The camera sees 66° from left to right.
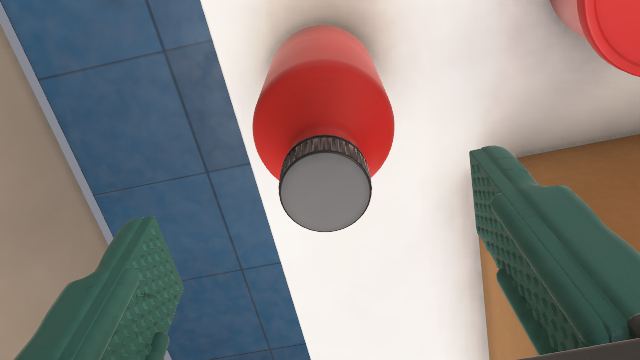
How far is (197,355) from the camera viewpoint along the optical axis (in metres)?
1.49

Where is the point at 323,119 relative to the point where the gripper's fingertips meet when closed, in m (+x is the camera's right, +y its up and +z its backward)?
(0.002, 0.041, -0.075)

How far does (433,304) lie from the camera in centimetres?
45.6

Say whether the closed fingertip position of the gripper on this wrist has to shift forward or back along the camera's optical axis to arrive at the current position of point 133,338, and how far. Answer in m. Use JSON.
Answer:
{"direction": "back", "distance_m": 0.031}

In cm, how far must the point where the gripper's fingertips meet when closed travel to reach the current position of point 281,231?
27.1

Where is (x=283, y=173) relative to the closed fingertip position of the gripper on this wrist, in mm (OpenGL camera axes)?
(-14, 16, -44)

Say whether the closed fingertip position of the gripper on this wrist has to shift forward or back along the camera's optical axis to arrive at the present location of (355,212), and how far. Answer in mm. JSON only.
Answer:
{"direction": "forward", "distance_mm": 51}

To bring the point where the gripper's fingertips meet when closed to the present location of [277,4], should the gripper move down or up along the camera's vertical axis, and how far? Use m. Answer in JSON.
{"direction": "up", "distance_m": 0.133}

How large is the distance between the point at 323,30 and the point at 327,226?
0.16 m

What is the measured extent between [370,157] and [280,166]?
45 millimetres

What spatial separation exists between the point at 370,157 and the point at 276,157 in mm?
46

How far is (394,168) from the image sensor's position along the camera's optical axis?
394 millimetres

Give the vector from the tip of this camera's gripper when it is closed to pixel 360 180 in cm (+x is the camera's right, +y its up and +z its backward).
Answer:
(1.7, 1.3, -4.5)

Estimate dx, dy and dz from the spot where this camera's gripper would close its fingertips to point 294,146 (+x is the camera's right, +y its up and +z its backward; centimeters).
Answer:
(-1.0, 2.7, -5.6)

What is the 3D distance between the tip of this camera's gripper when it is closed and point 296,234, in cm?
27.1

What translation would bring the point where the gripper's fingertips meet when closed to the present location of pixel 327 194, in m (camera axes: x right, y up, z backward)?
(0.004, 0.007, -0.047)

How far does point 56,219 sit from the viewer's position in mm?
1114

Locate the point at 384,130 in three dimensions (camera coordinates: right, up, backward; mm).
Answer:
(32, 25, -249)

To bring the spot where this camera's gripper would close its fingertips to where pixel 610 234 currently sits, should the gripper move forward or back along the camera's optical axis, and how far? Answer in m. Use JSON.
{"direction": "back", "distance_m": 0.057}

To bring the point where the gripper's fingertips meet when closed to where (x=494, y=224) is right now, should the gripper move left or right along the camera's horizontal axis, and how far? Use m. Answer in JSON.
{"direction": "right", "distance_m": 0.046}
